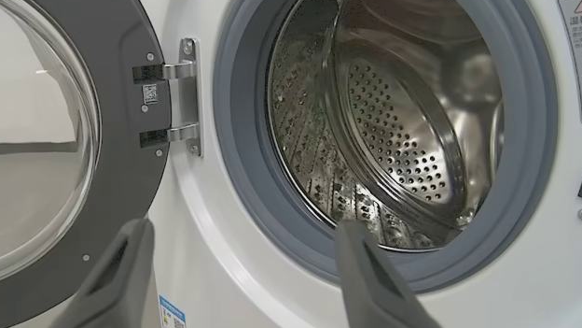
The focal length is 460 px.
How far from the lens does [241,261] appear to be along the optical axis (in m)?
0.58

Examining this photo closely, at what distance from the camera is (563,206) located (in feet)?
1.13

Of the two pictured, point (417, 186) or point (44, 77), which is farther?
point (417, 186)

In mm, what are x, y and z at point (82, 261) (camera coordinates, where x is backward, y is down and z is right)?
(-507, 114, -244)

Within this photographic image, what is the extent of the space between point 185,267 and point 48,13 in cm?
38.2

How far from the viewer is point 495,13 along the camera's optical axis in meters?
0.33

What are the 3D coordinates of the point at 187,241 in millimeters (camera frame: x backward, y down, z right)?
(-613, 106, -142)

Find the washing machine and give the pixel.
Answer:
(566, 308)

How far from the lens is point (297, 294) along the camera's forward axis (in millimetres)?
534

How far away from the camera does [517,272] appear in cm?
37.7

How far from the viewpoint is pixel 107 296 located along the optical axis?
0.07 metres

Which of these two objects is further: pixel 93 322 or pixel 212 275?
pixel 212 275

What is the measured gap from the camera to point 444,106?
73.6 cm

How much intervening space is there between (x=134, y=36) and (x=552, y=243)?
42.0cm

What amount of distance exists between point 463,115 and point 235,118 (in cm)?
37.7

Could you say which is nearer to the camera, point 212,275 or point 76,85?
point 76,85

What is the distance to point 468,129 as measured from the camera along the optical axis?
2.358ft
